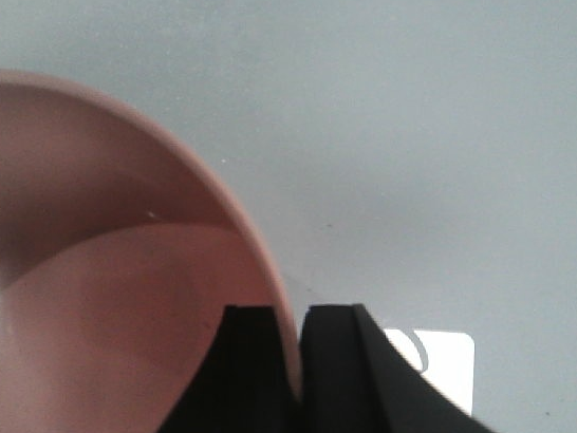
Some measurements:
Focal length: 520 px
> How far off is the pink bowl near [88, 280] from whoever took this picture? Round it.
In this image, the depth of the pink bowl near [88, 280] is roughly 7 inches.
> Give me the range from the camera to the point at [318, 369]. Round it.
The distance between the lens and the point at [318, 369] is 4 inches.
> How far does the point at [356, 383] lie from the point of view of this shot? Round it.
Seen from the camera, the point at [356, 383] lies at a depth of 3 inches.
> I want to know how far the point at [268, 349] is from the camera. Round it.
The distance between the lens and the point at [268, 349] is 4 inches.
> Distance from camera to the point at [22, 225]: does it exceed 11 inches?
Nope
> Next: the point at [137, 165] or the point at [481, 274], which is closer to the camera?
Between the point at [137, 165] and the point at [481, 274], the one more in the foreground is the point at [137, 165].
> Judging from the image, how far is the pink bowl near [88, 280] from the point at [481, 274]? Round it.
A straight line from the pink bowl near [88, 280] to the point at [481, 274] would be 6 inches long.
> how far is the point at [356, 383] from the point at [22, 225] in real life
Round it.
Between the point at [22, 225] and the point at [356, 383], the distance is 5 inches.
